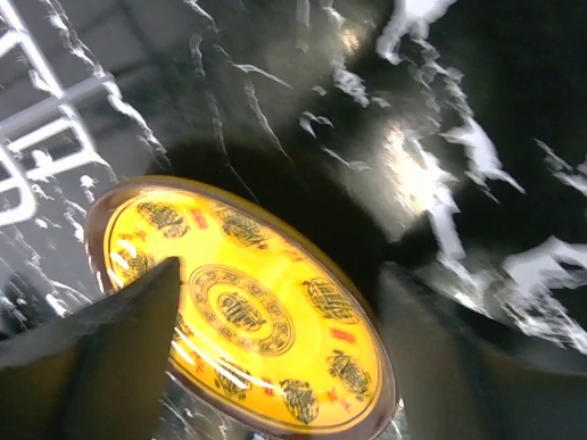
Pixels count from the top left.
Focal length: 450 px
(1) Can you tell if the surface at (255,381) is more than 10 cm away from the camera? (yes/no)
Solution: yes
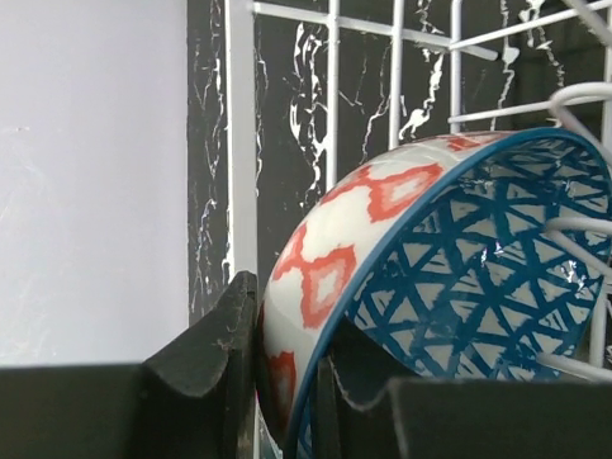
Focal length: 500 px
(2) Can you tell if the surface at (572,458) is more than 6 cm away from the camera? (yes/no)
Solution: no
